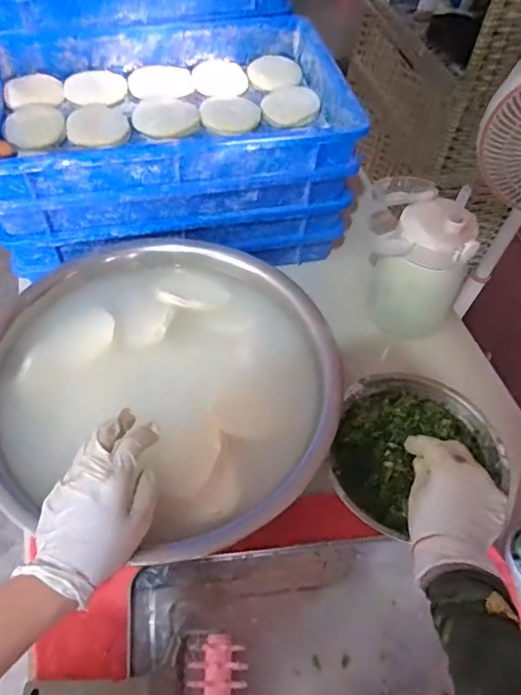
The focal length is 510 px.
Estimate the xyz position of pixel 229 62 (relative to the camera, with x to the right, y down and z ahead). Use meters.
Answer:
(-0.048, -0.435, 0.766)

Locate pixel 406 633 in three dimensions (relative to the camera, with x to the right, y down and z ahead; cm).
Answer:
(14.0, 27.4, 49.9)

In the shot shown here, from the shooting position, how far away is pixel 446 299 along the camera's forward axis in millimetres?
678

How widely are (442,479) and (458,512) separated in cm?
2.8

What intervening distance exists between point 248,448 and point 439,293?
0.331 metres

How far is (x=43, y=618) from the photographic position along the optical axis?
36.8cm

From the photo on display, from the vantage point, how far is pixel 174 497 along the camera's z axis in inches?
18.32

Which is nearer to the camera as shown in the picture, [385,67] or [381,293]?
[381,293]

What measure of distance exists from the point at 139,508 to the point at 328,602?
0.730 ft

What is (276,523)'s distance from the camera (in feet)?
1.778

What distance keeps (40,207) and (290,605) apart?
20.39 inches

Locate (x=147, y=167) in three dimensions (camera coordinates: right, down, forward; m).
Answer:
(-0.132, -0.210, 0.584)

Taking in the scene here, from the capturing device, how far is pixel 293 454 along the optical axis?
1.755 feet

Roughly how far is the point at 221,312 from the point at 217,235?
0.147 m

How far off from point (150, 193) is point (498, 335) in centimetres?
129.4

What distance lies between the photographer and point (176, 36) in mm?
735

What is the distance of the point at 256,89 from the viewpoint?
29.73 inches

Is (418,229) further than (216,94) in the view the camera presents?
No

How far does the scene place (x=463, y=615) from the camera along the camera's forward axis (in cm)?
36.1

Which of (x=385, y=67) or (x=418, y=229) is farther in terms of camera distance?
(x=385, y=67)

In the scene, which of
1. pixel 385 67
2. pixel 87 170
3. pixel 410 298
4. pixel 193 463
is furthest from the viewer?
pixel 385 67

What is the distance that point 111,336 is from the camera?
0.582 metres

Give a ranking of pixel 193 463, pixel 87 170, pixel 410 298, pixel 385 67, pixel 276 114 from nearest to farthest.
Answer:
pixel 193 463 → pixel 87 170 → pixel 410 298 → pixel 276 114 → pixel 385 67
